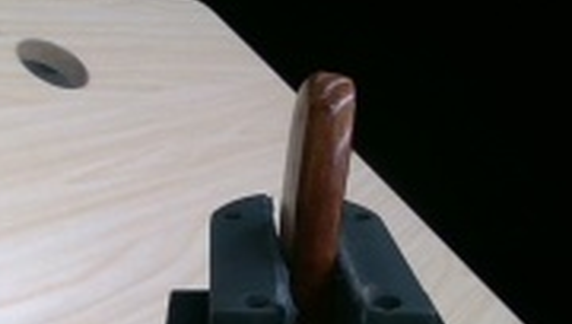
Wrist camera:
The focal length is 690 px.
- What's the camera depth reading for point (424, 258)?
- About 549 mm.
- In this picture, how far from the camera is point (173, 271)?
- About 363 mm.
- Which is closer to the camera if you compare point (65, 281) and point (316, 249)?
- Point (316, 249).
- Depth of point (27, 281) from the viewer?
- About 300 mm.
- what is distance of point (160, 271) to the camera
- About 358 mm.
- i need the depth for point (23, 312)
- About 286 mm.
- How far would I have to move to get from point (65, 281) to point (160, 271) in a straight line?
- About 58 mm.
